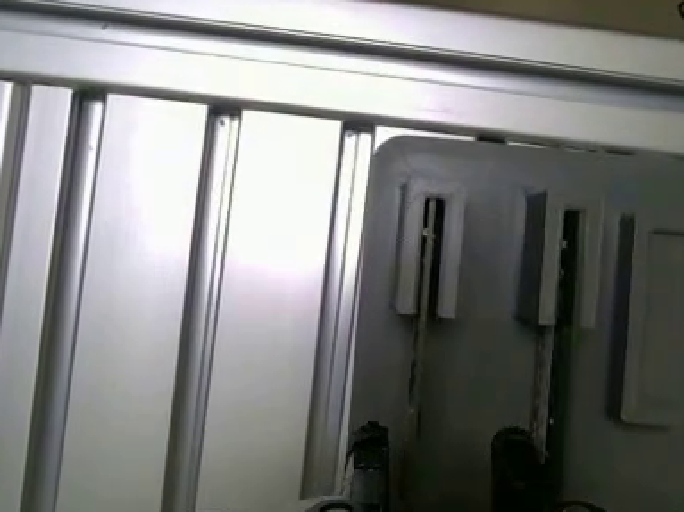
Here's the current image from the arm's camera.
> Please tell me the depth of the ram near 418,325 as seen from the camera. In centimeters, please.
18.0 cm or so.
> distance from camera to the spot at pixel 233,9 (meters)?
Looks like 0.206 m.
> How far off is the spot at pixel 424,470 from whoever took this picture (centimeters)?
Somewhere near 19.4 cm.
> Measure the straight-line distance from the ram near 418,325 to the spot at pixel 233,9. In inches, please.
Roughly 4.2 in in a straight line.
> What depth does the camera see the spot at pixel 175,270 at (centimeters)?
I'd estimate 20.7 cm.
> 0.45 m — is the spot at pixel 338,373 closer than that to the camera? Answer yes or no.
yes
